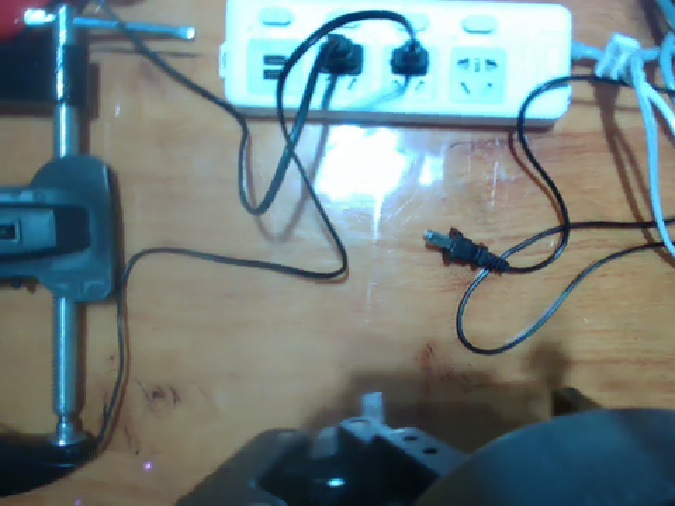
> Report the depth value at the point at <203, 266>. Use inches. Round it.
17 inches
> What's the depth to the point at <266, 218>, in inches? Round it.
17 inches
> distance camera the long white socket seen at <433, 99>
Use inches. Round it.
16 inches
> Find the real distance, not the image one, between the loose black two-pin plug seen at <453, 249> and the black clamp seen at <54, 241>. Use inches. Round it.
10 inches
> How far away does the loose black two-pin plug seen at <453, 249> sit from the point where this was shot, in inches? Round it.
16 inches
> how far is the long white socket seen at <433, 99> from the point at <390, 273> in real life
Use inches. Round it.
5 inches
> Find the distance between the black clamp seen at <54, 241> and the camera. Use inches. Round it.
15 inches
